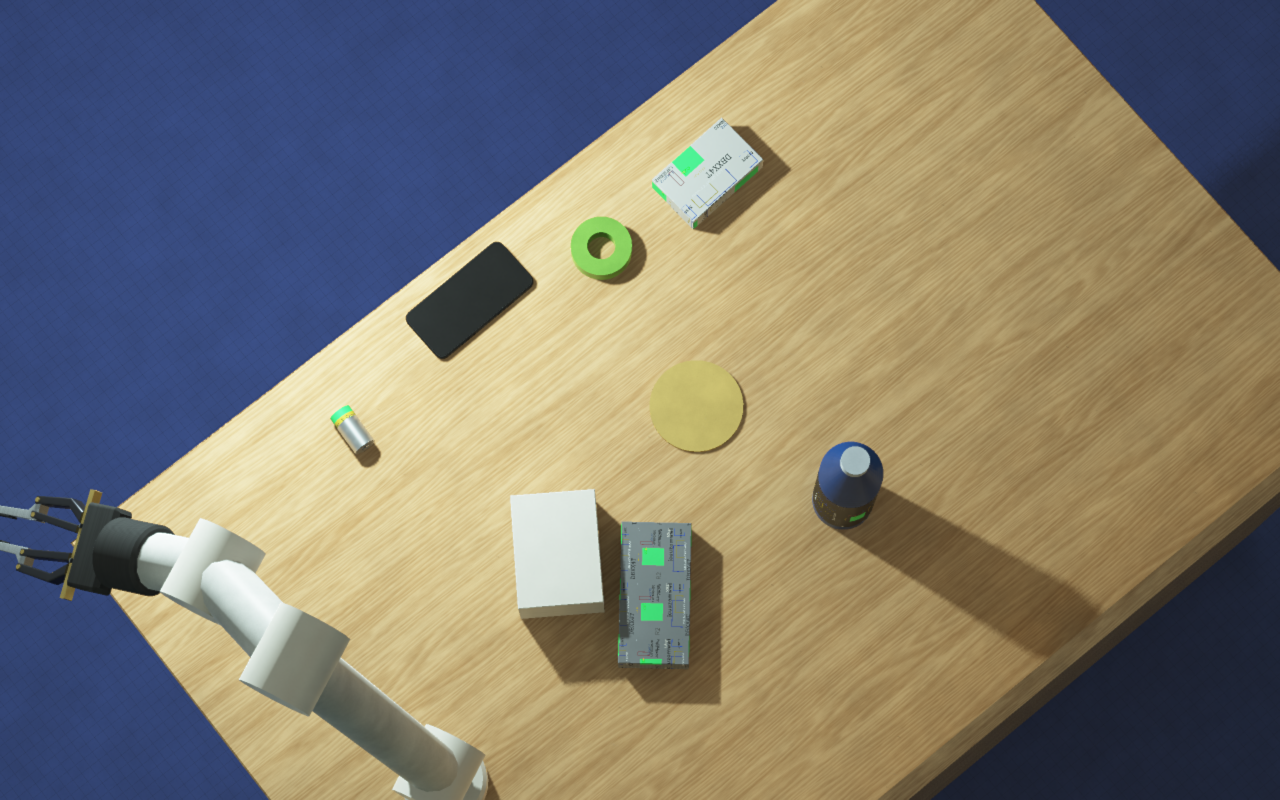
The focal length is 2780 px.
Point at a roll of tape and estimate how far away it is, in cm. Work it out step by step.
Position in the image: (596, 231)
Edge pixels: (601, 216), (601, 279)
Size in the image = 279 - 216 = 63 px
Physical size: about 7.3 cm
Depth = focal length * physical size / size in the image = 2780 * 7.3 / 63 = 322.1 cm
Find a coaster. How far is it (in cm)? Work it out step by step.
Position in the image: (696, 406)
Edge pixels: (650, 406), (742, 406)
Size in the image = 742 - 650 = 92 px
Physical size: about 10.3 cm
Depth = focal length * physical size / size in the image = 2780 * 10.3 / 92 = 311.2 cm
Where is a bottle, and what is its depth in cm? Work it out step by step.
Position in the image: (847, 485)
Edge pixels: (817, 475), (876, 495)
Size in the image = sqrt((876 - 817)^2 + (495 - 475)^2) = 62 px
Physical size: about 6.5 cm
Depth = focal length * physical size / size in the image = 2780 * 6.5 / 62 = 291.5 cm
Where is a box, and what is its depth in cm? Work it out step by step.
Position in the image: (557, 554)
Edge pixels: (552, 492), (561, 615)
Size in the image = sqrt((561 - 552)^2 + (615 - 492)^2) = 123 px
Physical size: about 13.3 cm
Depth = focal length * physical size / size in the image = 2780 * 13.3 / 123 = 300.6 cm
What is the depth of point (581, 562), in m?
2.994
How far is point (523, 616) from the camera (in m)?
3.032
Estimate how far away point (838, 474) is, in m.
2.912
